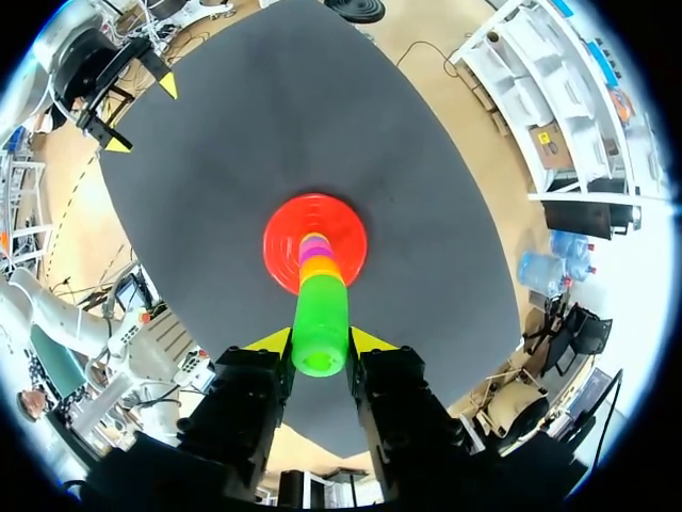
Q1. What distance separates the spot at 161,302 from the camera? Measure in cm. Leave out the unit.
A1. 80.9

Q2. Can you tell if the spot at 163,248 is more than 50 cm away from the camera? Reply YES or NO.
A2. NO.

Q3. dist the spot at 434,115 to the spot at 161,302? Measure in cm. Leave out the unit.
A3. 119.1

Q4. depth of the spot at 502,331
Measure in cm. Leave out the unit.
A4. 43.6

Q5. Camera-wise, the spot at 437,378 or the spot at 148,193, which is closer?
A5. spot at 148,193

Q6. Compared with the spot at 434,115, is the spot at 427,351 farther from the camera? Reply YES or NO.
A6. YES.

